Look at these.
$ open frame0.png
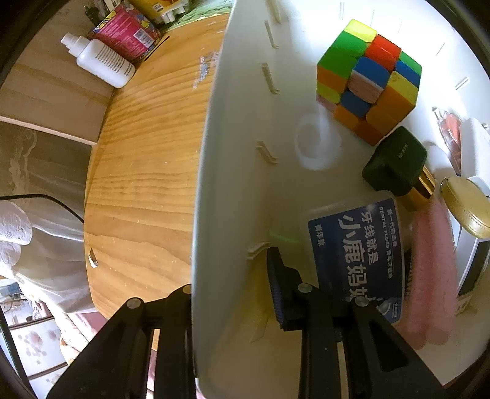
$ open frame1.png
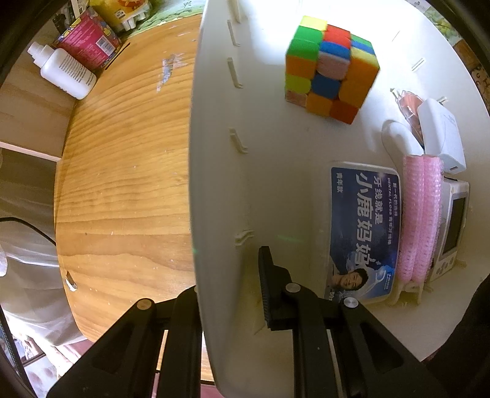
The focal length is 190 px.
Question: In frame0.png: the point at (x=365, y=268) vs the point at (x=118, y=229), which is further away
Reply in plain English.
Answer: Looking at the point at (x=365, y=268) and the point at (x=118, y=229), the one further back is the point at (x=118, y=229).

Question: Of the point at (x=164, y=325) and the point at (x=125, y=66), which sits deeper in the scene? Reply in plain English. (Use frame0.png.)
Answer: Seen from the camera, of the point at (x=164, y=325) and the point at (x=125, y=66) the further one is the point at (x=125, y=66).

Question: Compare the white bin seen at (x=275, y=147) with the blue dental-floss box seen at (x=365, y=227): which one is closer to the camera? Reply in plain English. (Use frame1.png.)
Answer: In the comparison between the white bin seen at (x=275, y=147) and the blue dental-floss box seen at (x=365, y=227), the closer to the camera is the blue dental-floss box.

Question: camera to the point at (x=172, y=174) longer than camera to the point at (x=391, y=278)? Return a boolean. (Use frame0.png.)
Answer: true

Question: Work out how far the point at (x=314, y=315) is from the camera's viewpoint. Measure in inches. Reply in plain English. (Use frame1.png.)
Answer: The estimated depth of the point at (x=314, y=315) from the camera is 2.4 inches.

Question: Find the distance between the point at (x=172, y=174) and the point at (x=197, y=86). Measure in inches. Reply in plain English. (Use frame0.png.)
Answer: The direct distance between the point at (x=172, y=174) and the point at (x=197, y=86) works out to 5.1 inches.

